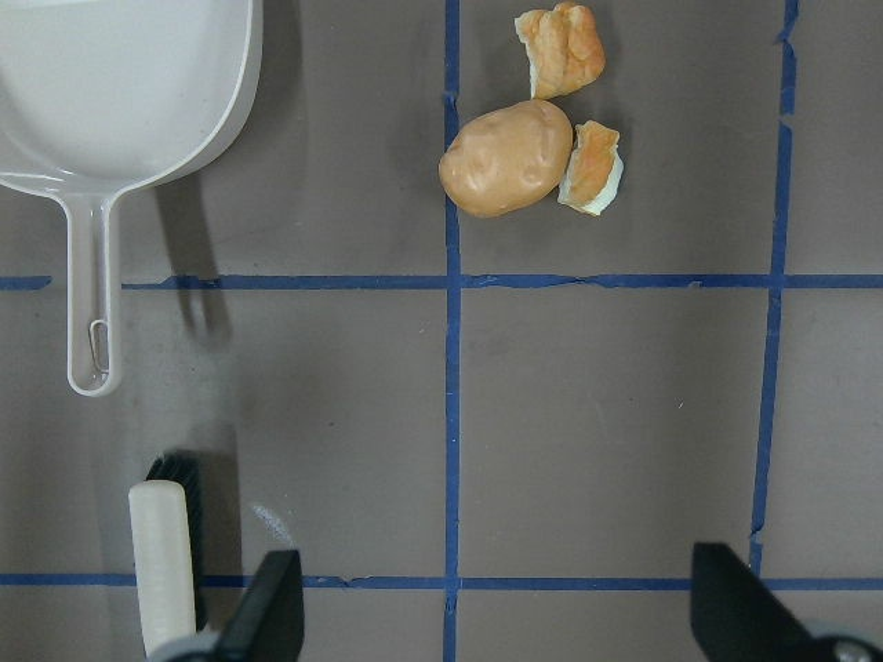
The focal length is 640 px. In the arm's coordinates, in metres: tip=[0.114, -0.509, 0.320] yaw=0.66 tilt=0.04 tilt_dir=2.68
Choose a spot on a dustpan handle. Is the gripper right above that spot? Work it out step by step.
Dustpan handle: at (93, 242)
Where the gripper would land: (469, 375)
Error right in the image ~ -0.238 m
Error up in the image ~ 0.100 m
Image right, in the arm's axes = (cos(yaw), sin(yaw)) = (cos(0.66), sin(0.66)) = (0.790, 0.613)
Image up, in the arm's axes = (-sin(yaw), cos(yaw)) = (-0.613, 0.790)
Move = error right * image right + error up * image up = -0.238 * (0.790, 0.613) + 0.100 * (-0.613, 0.790) = (-0.249, -0.067) m
New position = tip + move = (0.114, -0.509) + (-0.249, -0.067) = (-0.135, -0.576) m
Length of the move = sqrt((-0.249)**2 + (-0.067)**2) = 0.258 m
Lined up (within 0.02 m)? 0.258 >= 0.02, so no
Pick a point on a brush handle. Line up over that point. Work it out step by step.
Brush handle: at (157, 504)
Where the gripper would land: (469, 375)
Error right in the image ~ -0.218 m
Error up in the image ~ -0.080 m
Image right, in the arm's axes = (cos(yaw), sin(yaw)) = (cos(0.66), sin(0.66)) = (0.790, 0.613)
Image up, in the arm's axes = (-sin(yaw), cos(yaw)) = (-0.613, 0.790)
Move = error right * image right + error up * image up = -0.218 * (0.790, 0.613) + (-0.080) * (-0.613, 0.790) = (-0.123, -0.197) m
New position = tip + move = (0.114, -0.509) + (-0.123, -0.197) = (-0.009, -0.706) m
Length of the move = sqrt((-0.123)**2 + (-0.197)**2) = 0.232 m
Lined up to begin with (within 0.02 m)? 0.232 >= 0.02, so no
